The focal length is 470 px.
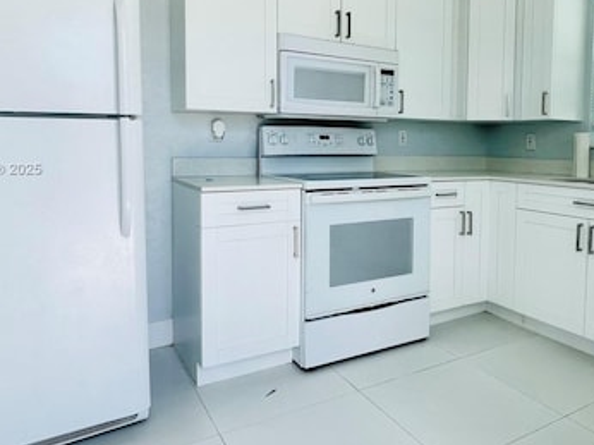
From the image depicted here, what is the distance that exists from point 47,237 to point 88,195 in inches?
7.4

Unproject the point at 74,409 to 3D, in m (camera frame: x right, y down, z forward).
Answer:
(-0.77, 0.65, 1.90)

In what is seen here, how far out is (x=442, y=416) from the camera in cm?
199

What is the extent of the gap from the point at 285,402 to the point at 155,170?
1.39m

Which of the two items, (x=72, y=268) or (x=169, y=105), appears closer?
(x=72, y=268)

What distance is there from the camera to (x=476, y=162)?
140 inches

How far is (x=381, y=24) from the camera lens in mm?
2707

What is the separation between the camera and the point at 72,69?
5.60 ft

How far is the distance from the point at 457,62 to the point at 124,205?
7.63 ft

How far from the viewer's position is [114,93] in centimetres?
177

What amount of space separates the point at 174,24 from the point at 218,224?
1.16 meters

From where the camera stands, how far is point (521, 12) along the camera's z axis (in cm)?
281

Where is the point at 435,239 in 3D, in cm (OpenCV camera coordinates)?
(85, 10, 277)

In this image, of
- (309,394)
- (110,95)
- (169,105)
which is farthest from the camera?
(169,105)

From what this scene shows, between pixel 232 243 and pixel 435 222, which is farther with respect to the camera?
pixel 435 222

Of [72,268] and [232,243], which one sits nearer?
[72,268]

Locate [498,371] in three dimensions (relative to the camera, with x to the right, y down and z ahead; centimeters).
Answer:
(103, 75, 232)

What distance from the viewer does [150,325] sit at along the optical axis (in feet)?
9.32

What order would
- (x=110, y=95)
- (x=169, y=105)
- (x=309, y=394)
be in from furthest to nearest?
(x=169, y=105) → (x=309, y=394) → (x=110, y=95)

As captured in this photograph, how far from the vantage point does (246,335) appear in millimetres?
2353

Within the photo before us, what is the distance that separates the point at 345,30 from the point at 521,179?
1.39m

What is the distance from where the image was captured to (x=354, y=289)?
249cm

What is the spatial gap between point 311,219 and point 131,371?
3.19 feet
